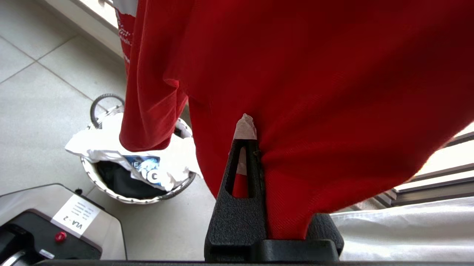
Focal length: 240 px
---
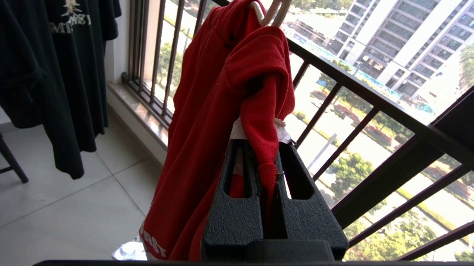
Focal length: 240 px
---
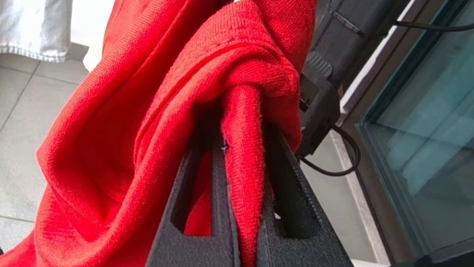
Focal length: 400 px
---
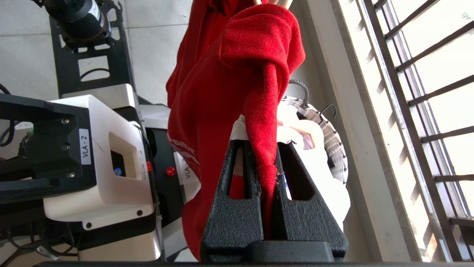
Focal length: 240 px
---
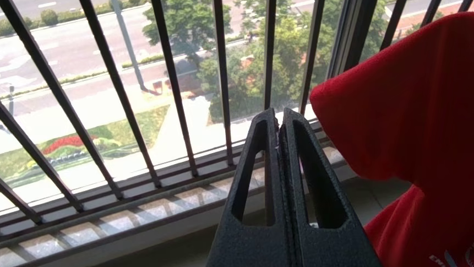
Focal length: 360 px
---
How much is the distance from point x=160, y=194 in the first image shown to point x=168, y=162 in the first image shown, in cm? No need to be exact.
11
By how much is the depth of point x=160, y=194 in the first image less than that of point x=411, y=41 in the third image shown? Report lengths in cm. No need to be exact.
73
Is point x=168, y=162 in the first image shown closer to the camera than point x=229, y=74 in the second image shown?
Nope
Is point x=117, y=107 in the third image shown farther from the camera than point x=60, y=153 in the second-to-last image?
Nope
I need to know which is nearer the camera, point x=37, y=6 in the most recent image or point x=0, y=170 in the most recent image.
point x=37, y=6 in the most recent image
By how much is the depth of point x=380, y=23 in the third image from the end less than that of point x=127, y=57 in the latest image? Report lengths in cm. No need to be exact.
38
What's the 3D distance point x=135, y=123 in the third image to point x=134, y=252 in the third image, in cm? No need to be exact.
4
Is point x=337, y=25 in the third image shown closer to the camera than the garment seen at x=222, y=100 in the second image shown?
Nope
